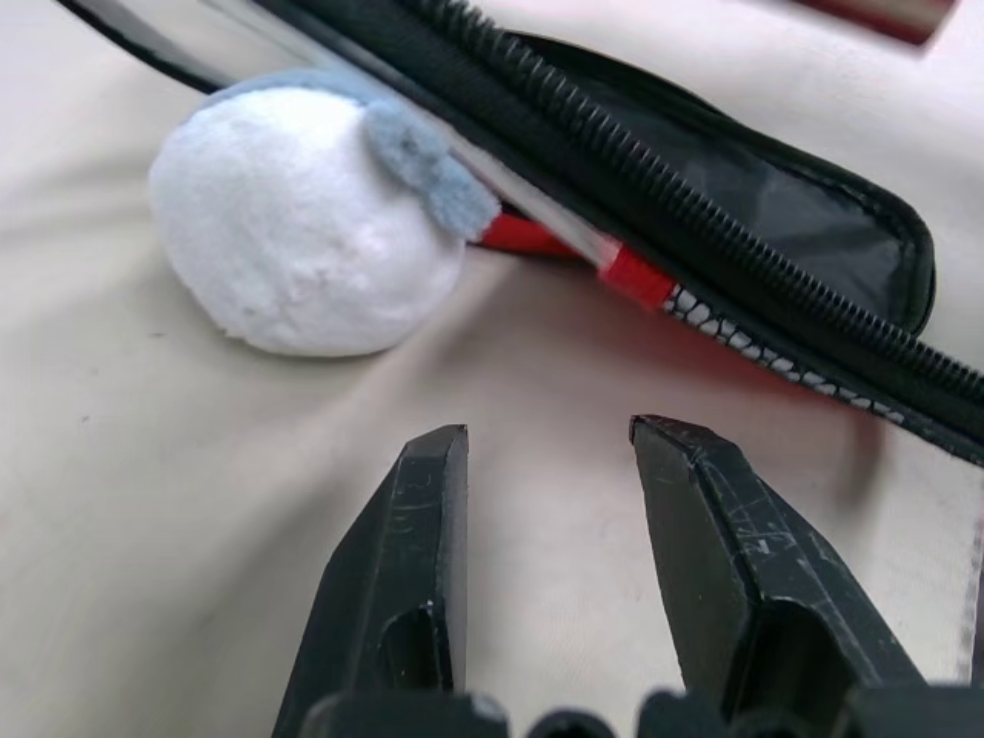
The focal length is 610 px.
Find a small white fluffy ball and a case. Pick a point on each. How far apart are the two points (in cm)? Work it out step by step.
Small white fluffy ball: at (308, 223), depth ≈ 12.4 cm
Case: at (692, 229), depth ≈ 9.9 cm
Offset in the image plane ≈ 7.1 cm
Depth offset = 12.4 - 9.9 = 2.5 cm
Straight-line distance = √(offset in the image plane² + depth offset²) = √(7.1² + 2.5²) = 7.5 cm
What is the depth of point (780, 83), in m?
0.290
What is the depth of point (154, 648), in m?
0.119
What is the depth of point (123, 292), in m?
0.173
